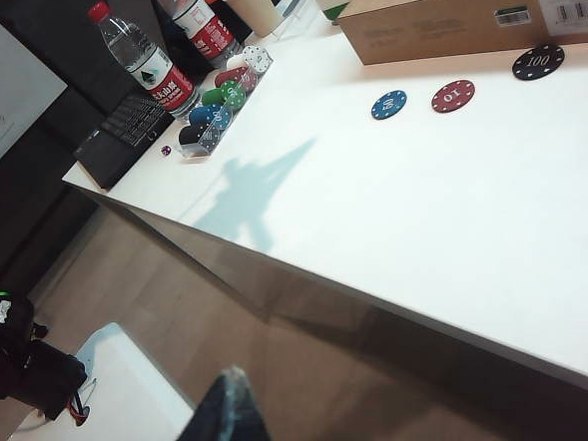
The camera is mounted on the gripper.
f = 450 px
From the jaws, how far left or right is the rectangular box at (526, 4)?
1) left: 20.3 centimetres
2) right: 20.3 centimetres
2
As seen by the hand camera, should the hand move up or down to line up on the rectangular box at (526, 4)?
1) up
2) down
1
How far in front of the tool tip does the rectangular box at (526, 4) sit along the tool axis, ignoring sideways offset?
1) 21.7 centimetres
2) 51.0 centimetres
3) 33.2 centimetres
3
